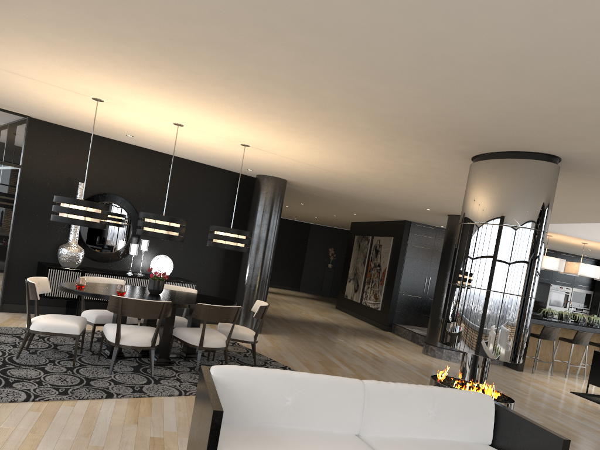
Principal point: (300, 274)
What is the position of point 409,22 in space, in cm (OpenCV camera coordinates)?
(54, -124, 254)

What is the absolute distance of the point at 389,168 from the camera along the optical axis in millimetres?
6352

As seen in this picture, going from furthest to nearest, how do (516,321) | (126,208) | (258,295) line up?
(258,295) > (126,208) > (516,321)

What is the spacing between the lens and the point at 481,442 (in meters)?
3.44

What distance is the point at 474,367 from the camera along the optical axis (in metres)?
4.84

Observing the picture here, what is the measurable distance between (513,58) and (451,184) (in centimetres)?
404

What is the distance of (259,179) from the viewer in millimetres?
8911

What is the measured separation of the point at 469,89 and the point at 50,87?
4.13 meters

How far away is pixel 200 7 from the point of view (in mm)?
2786

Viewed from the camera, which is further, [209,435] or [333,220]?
[333,220]

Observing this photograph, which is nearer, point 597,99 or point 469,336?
point 597,99

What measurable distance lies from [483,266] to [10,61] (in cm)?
454

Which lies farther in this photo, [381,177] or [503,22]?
[381,177]

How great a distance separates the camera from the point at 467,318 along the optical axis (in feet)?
15.6

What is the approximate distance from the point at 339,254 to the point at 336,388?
1732 cm

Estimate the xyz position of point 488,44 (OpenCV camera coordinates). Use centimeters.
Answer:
(96, -117, 263)

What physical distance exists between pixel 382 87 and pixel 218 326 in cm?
398

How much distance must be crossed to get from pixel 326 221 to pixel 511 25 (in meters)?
15.2

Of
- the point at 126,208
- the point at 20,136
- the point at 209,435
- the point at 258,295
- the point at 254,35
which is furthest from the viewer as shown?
the point at 258,295

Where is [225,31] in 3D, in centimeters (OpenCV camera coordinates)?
(-44, -143, 305)

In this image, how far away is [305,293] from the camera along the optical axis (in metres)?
20.3

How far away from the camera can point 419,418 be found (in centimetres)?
332

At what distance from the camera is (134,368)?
5492 mm
